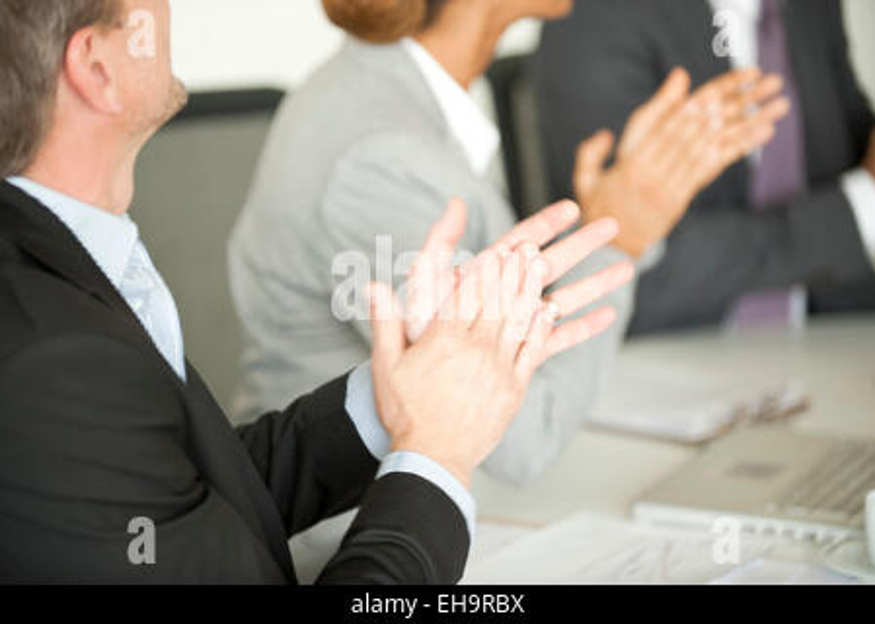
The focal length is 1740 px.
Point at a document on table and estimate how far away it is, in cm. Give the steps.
Pixel: (634, 558)
Edge pixels: (474, 562), (844, 578)
Size in the image = √((844 - 474)² + (578 - 562)²) = 370 px
Real size ≈ 28.3 cm
Depth = focal length · real size / size in the image = 1740 · 28.3 / 370 = 133.1 cm
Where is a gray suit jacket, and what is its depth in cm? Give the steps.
Pixel: (355, 201)
Edge pixels: (281, 112), (542, 470)
Size in the image = √((542 - 281)² + (470 - 112)²) = 443 px
Real size ≈ 38.2 cm
Depth = focal length · real size / size in the image = 1740 · 38.2 / 443 = 150.0 cm
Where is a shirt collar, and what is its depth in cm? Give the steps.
Pixel: (458, 110)
Edge pixels: (408, 38), (490, 162)
Size in the image = √((490 - 408)² + (162 - 38)²) = 149 px
Real size ≈ 14.2 cm
Depth = focal length · real size / size in the image = 1740 · 14.2 / 149 = 165.8 cm
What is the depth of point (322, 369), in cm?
146.4
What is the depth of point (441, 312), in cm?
115.9
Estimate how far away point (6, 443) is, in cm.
99.4
